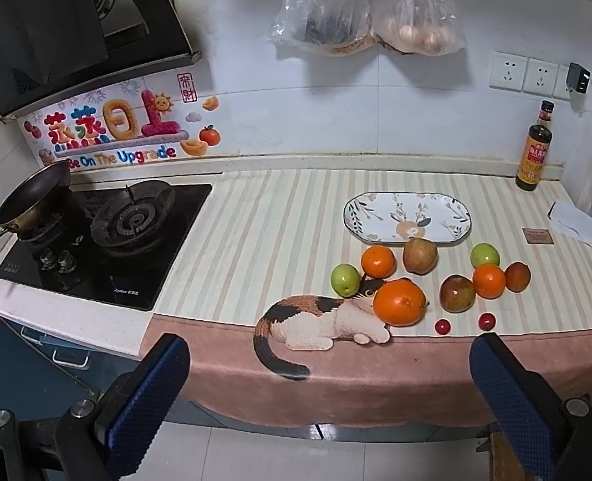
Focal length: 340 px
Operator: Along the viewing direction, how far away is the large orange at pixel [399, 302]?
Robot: approximately 502 millimeters
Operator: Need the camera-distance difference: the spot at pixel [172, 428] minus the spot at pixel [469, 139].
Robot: approximately 417 millimeters
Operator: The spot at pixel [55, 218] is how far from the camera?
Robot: approximately 815 millimeters
